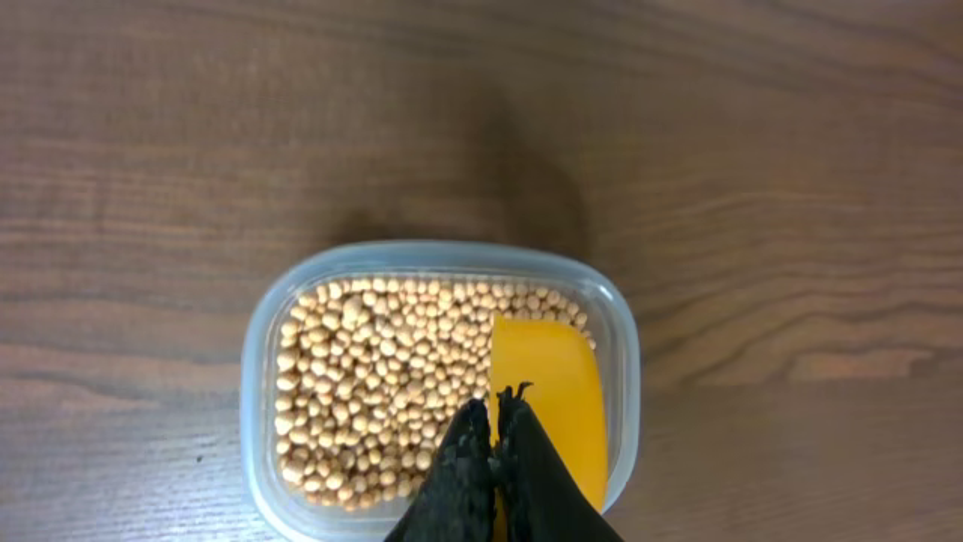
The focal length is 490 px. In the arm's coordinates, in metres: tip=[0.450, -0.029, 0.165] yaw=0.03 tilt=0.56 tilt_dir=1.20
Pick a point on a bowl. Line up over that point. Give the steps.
Bowl: at (509, 264)
Going straight down, the gripper lands at: (409, 370)
Gap right in the image ~ 0.039 m
Gap up in the image ~ 0.047 m
Image right, in the arm's axes = (cos(yaw), sin(yaw)) = (cos(0.03), sin(0.03)) = (1.000, 0.030)
Image up, in the arm's axes = (-sin(yaw), cos(yaw)) = (-0.030, 1.000)
Move = gap right * image right + gap up * image up = 0.039 * (1.000, 0.030) + 0.047 * (-0.030, 1.000) = (0.038, 0.048) m
Goal = tip + move = (0.450, -0.029) + (0.038, 0.048) = (0.488, 0.019) m
Distance to move = sqrt(0.038**2 + 0.048**2) = 0.061 m
Lined up to begin with (within 0.02 m)? 0.061 >= 0.02, so no
